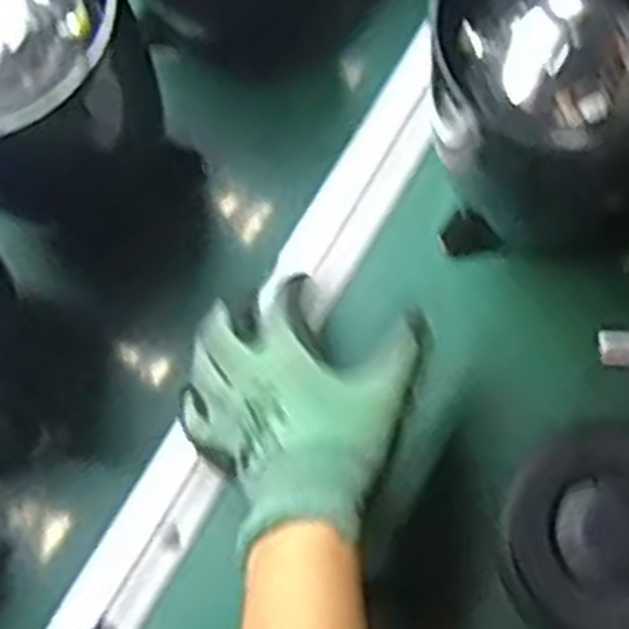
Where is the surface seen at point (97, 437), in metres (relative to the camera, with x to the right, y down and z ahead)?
(-0.124, 0.071, 0.634)

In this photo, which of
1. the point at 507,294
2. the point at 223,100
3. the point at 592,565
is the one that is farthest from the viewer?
the point at 223,100

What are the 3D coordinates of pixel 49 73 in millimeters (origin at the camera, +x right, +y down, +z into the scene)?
(-125, -115, 520)

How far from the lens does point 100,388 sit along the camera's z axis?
2.093 feet

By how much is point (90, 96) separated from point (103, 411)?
0.634ft

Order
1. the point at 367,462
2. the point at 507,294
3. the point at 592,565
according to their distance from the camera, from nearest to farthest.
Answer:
the point at 367,462, the point at 592,565, the point at 507,294

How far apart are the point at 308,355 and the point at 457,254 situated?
5.93 inches

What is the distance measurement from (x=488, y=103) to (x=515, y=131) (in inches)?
0.75

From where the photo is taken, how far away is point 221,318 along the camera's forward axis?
22.11 inches

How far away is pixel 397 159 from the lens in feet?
2.059

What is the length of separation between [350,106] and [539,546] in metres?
0.334

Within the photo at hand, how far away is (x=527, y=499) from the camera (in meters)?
0.557

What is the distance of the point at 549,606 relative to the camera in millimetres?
543

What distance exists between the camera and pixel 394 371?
0.518m

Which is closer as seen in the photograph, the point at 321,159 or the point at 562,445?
the point at 562,445

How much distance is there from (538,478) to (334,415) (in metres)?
0.133

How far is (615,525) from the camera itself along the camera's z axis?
0.550 metres

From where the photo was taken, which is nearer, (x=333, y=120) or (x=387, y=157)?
(x=387, y=157)

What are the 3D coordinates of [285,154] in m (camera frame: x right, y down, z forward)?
(-0.019, -0.111, 0.738)

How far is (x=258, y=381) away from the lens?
526mm

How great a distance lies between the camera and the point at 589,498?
556 mm

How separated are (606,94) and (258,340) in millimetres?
214

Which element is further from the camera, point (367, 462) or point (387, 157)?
point (387, 157)
